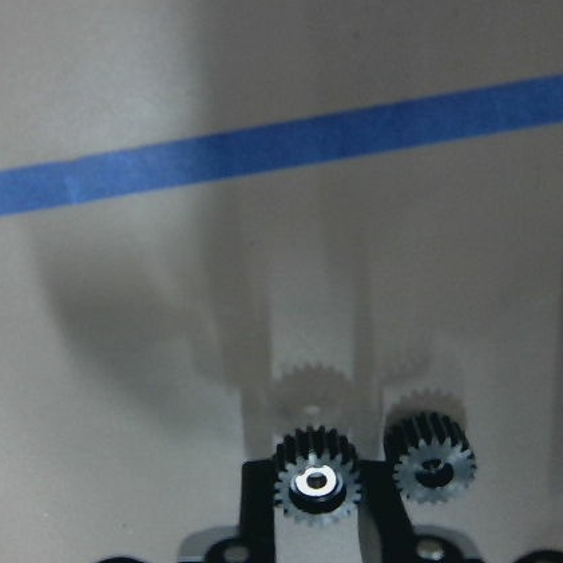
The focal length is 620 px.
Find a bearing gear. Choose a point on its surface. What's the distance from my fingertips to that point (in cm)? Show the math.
Where the fingertips would meet: at (315, 500), depth ~ 16.0 cm
Bearing gear: at (318, 488), depth ~ 15.4 cm
Ahead = object depth - fingertip depth = 15.4 - 16.0 = -0.6 cm
Right of the fingertips ~ 0.0 cm
Down from the fingertips ~ -0.5 cm
Total distance = sqrt(ahead**2 + right**2 + down**2) = sqrt((-0.6)**2 + 0.0**2 + (-0.5)**2) = 0.8 cm
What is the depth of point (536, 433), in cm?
16.2
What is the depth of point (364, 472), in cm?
15.0
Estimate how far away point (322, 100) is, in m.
0.13
